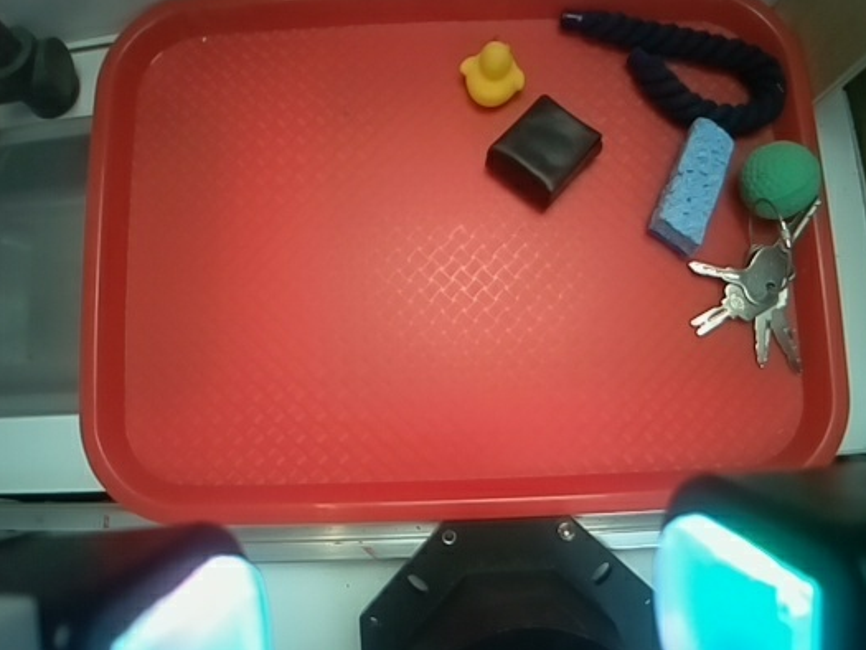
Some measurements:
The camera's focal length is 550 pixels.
Q: If this image were split down the middle into two tiles, which tile would hold the green dimpled ball seen at (781, 178), left or right?
A: Right.
Q: Would the centre of the photo get closer to the blue sponge seen at (682, 216) if the blue sponge seen at (682, 216) were nudged slightly rightward?
A: No.
